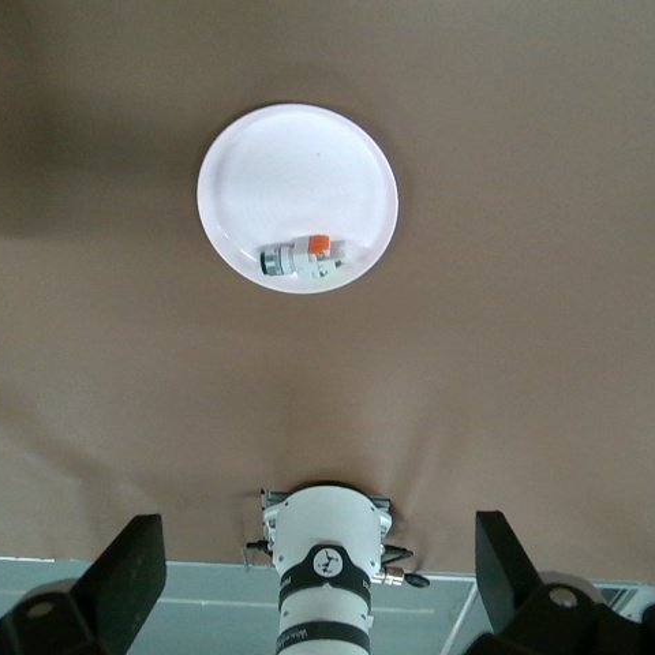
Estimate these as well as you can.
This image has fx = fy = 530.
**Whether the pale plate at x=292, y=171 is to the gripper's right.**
no

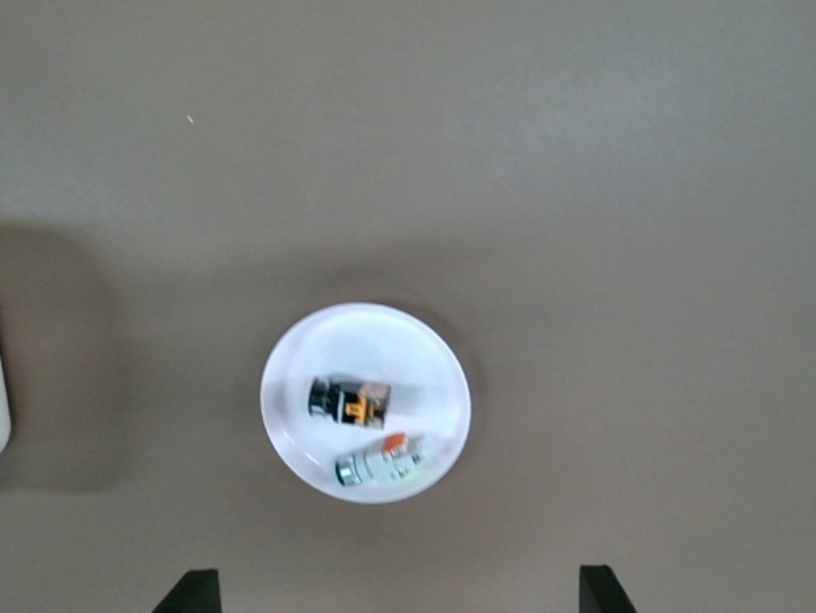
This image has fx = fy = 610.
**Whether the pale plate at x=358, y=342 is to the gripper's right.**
no

